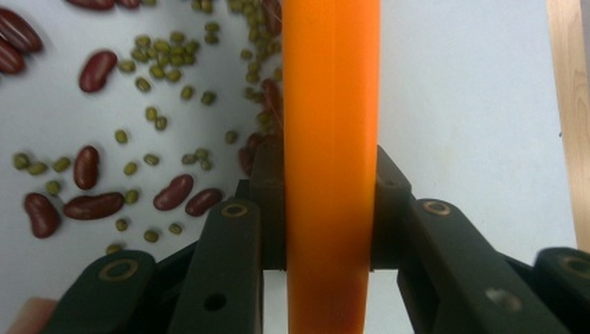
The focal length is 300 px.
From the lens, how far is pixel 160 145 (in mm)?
115

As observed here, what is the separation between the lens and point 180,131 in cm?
11.7

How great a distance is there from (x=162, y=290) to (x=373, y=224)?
0.156 feet

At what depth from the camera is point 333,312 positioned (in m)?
0.071

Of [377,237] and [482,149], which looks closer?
[377,237]

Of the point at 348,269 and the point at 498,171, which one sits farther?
the point at 498,171

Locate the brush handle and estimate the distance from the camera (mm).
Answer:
(331,105), 58 mm

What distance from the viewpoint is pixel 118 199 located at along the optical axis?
0.358ft

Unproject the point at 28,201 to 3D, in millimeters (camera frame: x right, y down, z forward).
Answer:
(-87, 11, 98)

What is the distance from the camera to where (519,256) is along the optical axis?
248 millimetres

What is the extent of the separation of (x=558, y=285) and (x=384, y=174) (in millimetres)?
37

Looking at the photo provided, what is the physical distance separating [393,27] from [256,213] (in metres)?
0.140

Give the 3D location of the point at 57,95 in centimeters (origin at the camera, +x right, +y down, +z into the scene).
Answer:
(-7.8, -2.4, 9.9)

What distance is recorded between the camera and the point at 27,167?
0.319 feet

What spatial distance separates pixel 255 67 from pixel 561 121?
315 mm

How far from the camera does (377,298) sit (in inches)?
6.97

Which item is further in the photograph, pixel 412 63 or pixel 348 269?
pixel 412 63

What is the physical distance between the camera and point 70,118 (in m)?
0.101
